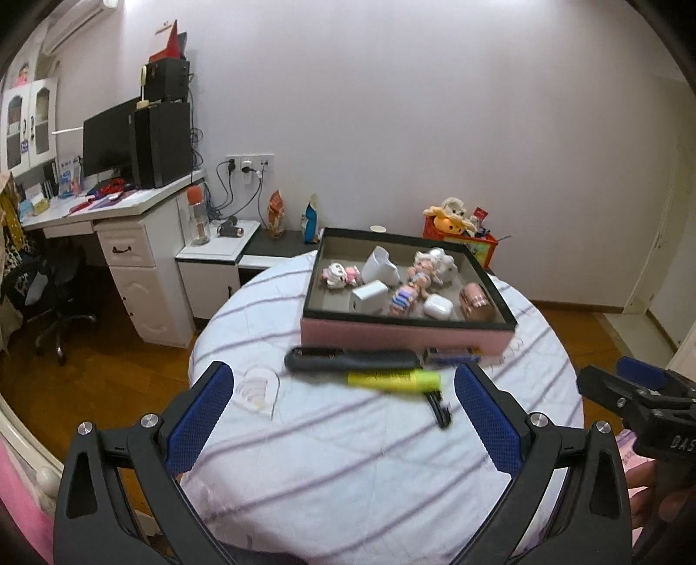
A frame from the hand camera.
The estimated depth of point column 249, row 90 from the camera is 94.0 cm.
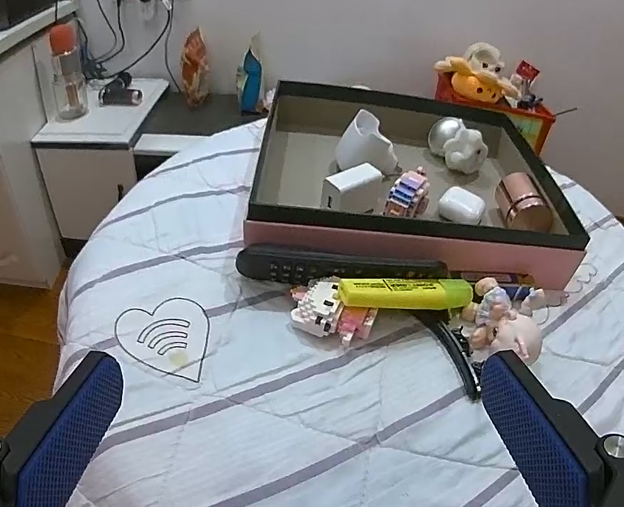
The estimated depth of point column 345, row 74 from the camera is 125.9 cm.
